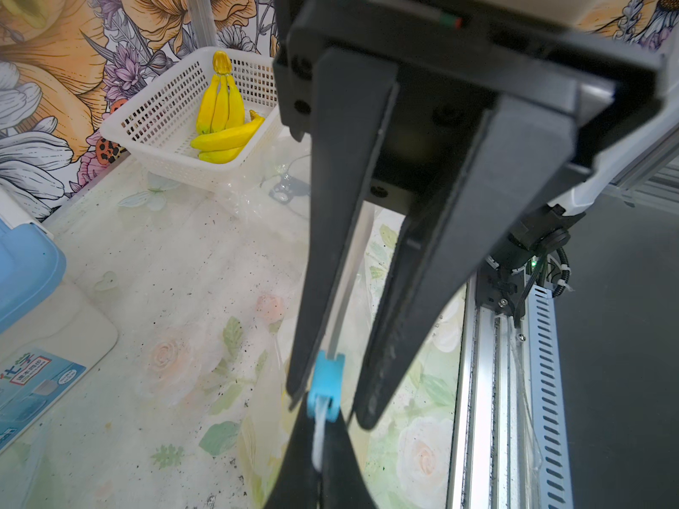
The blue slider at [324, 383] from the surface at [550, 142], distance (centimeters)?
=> Around 8 centimeters.
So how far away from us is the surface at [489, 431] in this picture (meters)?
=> That's 0.38 meters.
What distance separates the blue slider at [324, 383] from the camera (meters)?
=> I'd say 0.09 meters.
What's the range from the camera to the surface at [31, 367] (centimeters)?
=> Around 28 centimeters.
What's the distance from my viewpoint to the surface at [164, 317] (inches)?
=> It's roughly 16 inches from the lens.
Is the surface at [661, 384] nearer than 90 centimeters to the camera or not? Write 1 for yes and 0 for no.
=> 1
